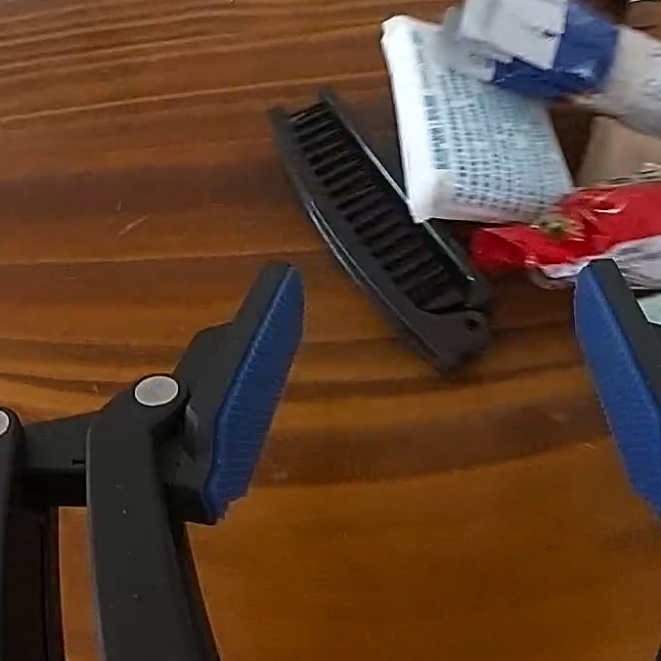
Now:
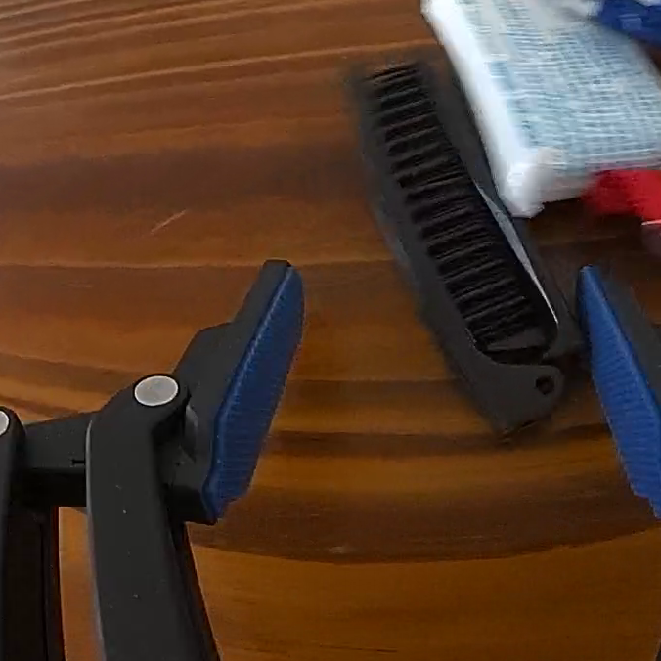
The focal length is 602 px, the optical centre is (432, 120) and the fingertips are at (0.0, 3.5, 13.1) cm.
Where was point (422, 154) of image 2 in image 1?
[344, 171]
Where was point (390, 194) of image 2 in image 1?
[321, 202]
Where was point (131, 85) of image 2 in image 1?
[89, 114]
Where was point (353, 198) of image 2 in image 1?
[290, 203]
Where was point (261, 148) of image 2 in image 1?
[210, 164]
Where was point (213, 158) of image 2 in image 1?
[168, 173]
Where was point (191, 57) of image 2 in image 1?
[140, 90]
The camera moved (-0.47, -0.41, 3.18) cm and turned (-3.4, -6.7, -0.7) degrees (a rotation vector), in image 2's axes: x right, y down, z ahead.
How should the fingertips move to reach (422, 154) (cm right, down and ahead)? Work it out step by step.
Same point in image 1: (344, 171)
Lens distortion: small
Without the rotation = (344, 171) rotated by (3.4, 6.7, 0.7) degrees = (415, 134)
Parallax in y = 134 - 154 = -20 px
Pixels from centre = 134 - 120 = 14 px
Depth = (focal length * move down - pixels from centre * move ahead) / parallax = (602 * (-0.41) - 14 * 3.18) / (-20) = (-246.82 - 44.52) / (-20) = -291.34 / (-20) = 14.6 cm
Right of the camera = (x - centre x) * depth / focal length = (422 - 432) * 14.6 / 602 = -0.2 cm
Down from the camera = (y - centre y) * depth / focal length = (154 - 120) * 14.6 / 602 = 0.8 cm
Offset = (right, down, depth) - fingertips = (-0.2, 0.8, 14.6) - (0.0, 3.5, 13.1) = (-0.2, -2.7, 1.5) cm
Is that point where the fingertips would close? no
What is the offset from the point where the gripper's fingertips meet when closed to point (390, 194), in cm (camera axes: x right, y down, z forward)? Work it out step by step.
Same point in image 1: (321, 202)
Lens distortion: small
Without the rotation = (321, 202) rotated by (3.4, 6.7, 0.7) degrees = (392, 164)
Parallax in y = 164 - 194 = -30 px
Pixels from centre = 164 - 120 = 44 px
Depth = (focal length * move down - pixels from centre * move ahead) / parallax = (602 * (-0.41) - 44 * 3.18) / (-30) = (-246.82 - 139.92) / (-30) = -386.74 / (-30) = 12.9 cm
Right of the camera = (x - centre x) * depth / focal length = (390 - 432) * 12.9 / 602 = -0.9 cm
Down from the camera = (y - centre y) * depth / focal length = (194 - 120) * 12.9 / 602 = 1.6 cm
Offset = (right, down, depth) - fingertips = (-0.9, 1.6, 12.9) - (0.0, 3.5, 13.1) = (-0.9, -1.9, -0.2) cm
Is that point where the fingertips would close? no
